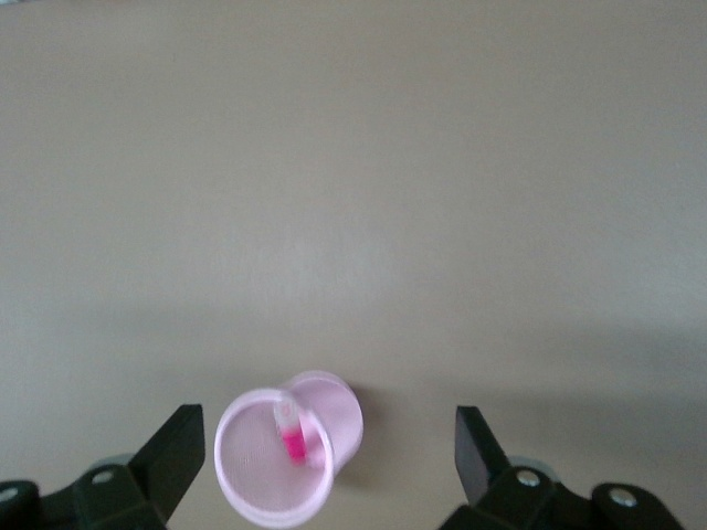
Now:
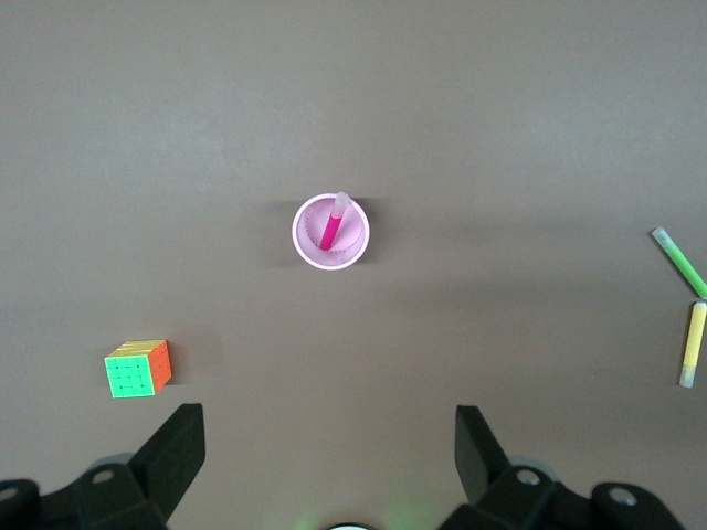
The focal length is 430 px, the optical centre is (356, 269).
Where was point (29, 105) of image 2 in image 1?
[6, 226]
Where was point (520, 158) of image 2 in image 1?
[629, 345]
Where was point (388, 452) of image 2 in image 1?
out of view
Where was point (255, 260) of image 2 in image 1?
hidden
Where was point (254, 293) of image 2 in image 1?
[196, 496]
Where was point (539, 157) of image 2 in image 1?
[667, 347]
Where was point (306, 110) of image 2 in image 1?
[292, 248]
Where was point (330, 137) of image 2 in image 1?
[321, 286]
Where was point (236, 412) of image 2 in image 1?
out of view
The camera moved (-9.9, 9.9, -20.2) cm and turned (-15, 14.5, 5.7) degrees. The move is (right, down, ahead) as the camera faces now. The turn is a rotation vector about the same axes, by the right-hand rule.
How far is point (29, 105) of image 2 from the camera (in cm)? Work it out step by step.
Match in image 1: (6, 226)
Lens distortion: small
With the camera's turn undone = (6, 226) rotated by (15, -14.5, -5.7) degrees = (-274, 129)
Shift in x = -274 - 29 = -303 px
Pixels from centre = -274 - 356 = -630 px
Depth = (focal length * move right - pixels from centre * move ahead) / shift = (430 * (-9.9) - (-630) * (-20.2)) / (-303) = (-4257 - 12726) / (-303) = -16983 / (-303) = 56.0 cm
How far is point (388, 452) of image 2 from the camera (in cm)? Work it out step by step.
Match in image 1: out of view, so can't triangulate
Depth by eye: about 67.1 cm
